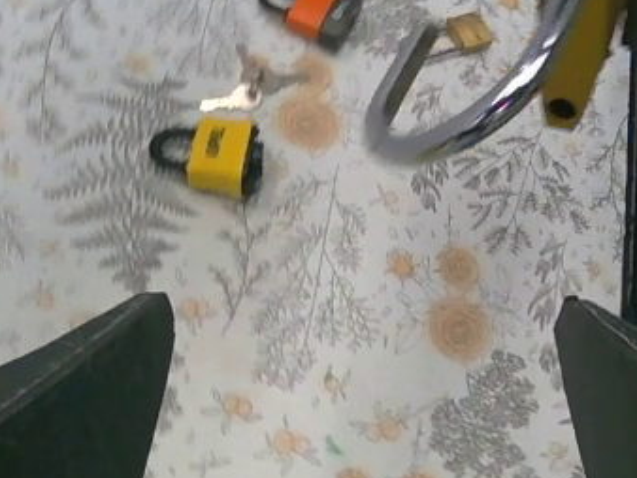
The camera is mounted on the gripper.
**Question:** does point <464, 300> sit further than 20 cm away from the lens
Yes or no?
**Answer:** yes

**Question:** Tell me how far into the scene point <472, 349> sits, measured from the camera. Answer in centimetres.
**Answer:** 45.2 cm

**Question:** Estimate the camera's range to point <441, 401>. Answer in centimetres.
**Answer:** 43.5 cm

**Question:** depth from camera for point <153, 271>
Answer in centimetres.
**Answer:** 44.3 cm

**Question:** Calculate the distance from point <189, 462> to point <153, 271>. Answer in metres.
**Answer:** 0.112 m

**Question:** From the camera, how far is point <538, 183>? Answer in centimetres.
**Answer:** 51.3 cm

